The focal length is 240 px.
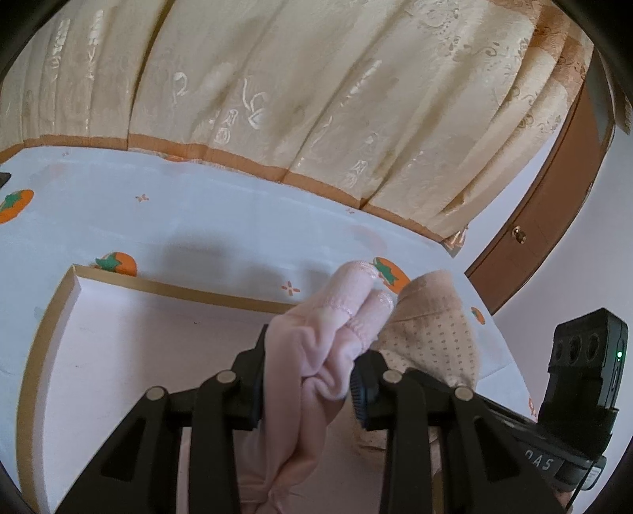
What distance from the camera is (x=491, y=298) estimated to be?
1161 mm

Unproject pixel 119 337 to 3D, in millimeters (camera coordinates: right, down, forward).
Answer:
(-146, 51, 138)

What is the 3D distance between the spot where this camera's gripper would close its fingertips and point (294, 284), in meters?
0.14

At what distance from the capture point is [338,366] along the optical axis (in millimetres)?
83

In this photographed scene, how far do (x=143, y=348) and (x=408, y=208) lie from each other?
1.878ft

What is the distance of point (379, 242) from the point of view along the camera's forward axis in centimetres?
45.0

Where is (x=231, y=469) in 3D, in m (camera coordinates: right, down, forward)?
(-0.019, 0.049, 0.042)

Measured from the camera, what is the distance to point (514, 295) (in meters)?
1.28

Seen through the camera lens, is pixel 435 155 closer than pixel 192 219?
No

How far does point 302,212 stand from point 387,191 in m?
0.22

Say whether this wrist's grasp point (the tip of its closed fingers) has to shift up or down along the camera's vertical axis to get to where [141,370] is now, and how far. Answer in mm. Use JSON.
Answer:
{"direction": "down", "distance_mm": 37}

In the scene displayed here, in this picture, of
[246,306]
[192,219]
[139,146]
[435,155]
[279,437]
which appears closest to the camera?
[279,437]

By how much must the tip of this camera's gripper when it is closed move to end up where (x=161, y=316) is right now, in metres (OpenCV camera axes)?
(-0.119, 0.002, 0.037)

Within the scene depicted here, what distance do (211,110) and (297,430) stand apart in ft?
1.42

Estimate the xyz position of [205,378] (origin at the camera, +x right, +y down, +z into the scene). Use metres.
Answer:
(-0.076, 0.079, 0.153)

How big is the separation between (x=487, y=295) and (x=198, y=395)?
4.837 ft

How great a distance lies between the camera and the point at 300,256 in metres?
0.31

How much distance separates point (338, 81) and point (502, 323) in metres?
1.84

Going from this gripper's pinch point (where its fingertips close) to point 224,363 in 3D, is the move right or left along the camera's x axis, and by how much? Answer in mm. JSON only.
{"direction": "left", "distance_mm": 65}

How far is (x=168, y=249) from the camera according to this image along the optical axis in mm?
227

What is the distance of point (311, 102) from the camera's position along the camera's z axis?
0.34 m

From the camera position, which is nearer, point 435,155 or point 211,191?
point 211,191

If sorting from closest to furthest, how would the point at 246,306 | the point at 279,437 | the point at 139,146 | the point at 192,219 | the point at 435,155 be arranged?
the point at 279,437 → the point at 246,306 → the point at 192,219 → the point at 139,146 → the point at 435,155

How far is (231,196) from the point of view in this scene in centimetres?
34.8

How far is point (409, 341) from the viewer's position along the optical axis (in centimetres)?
13.5

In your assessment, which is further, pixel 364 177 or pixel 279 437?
pixel 364 177

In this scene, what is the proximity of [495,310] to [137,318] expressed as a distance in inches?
76.41
